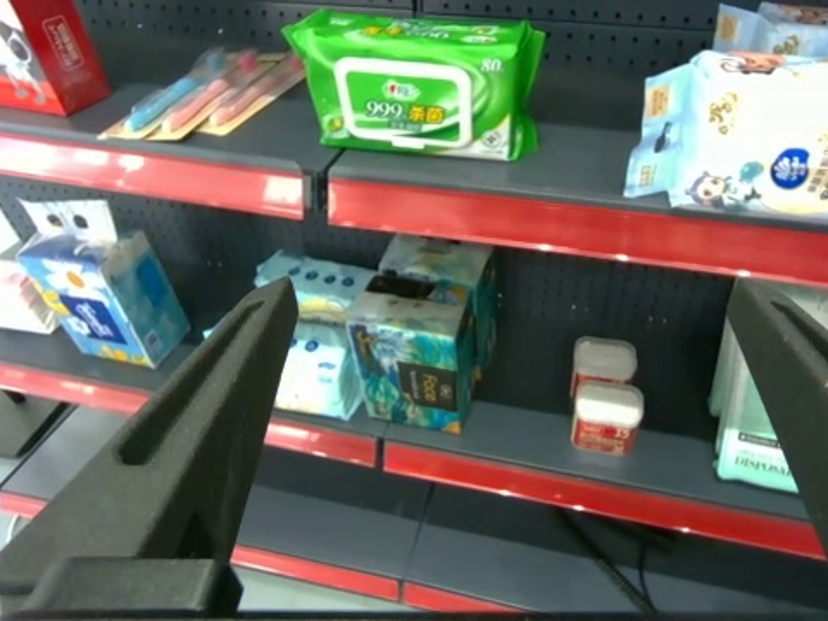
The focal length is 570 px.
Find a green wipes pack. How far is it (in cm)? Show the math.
Position in the image: (418, 80)
Opposite edges: (308, 77), (528, 92)
Span in pixels = √((528 − 308)² + (92 − 77)²) = 221 px
True span ≈ 18.5 cm
Depth = focal length × true span / span in pixels = 570 × 18.5 / 221 = 47.7 cm
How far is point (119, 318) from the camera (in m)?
0.741
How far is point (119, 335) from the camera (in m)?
0.766
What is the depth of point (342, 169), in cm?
47.9
